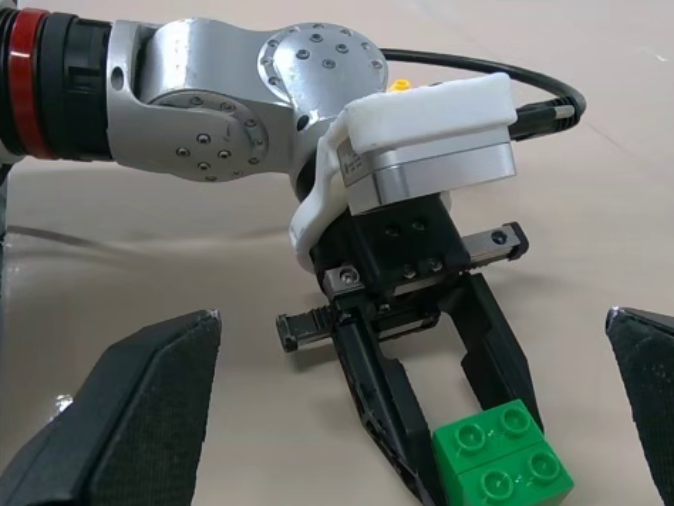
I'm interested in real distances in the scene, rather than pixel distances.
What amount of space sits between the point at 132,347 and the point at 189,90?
15.1 centimetres

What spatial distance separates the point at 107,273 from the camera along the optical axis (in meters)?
0.271

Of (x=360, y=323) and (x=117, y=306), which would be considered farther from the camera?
(x=117, y=306)

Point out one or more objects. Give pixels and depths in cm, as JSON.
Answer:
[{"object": "green cube", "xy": [502, 479], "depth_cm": 16.3}]

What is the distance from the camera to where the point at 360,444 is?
0.673ft

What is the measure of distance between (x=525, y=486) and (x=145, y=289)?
0.601 feet

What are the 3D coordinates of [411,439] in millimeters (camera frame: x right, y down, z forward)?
(24, 59, 177)

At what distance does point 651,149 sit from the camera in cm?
38.8

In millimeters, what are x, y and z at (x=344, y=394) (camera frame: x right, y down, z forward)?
(3, 56, 222)

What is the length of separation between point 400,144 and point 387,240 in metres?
0.062

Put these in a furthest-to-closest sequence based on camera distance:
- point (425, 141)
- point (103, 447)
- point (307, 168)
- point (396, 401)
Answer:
point (307, 168) → point (396, 401) → point (425, 141) → point (103, 447)

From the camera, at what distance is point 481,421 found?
175mm

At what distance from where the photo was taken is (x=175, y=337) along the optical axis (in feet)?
0.275

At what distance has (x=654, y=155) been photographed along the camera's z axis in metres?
0.382

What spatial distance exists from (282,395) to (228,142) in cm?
10.1

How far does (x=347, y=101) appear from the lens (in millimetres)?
217

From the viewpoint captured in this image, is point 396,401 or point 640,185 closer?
point 396,401

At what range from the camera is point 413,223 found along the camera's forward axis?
0.211m
